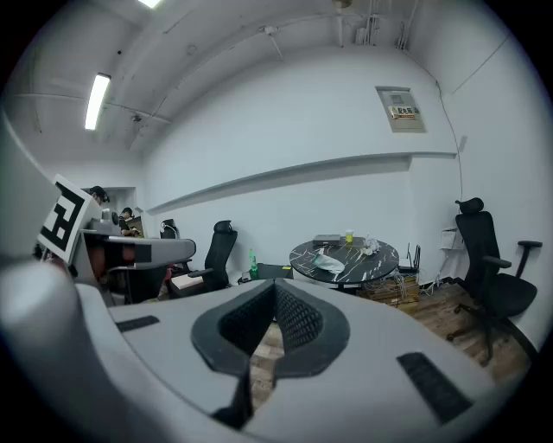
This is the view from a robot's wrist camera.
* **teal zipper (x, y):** no teal zipper in this image
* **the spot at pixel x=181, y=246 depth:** 12.8 cm
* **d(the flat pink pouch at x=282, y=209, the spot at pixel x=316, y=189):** no flat pink pouch in this image
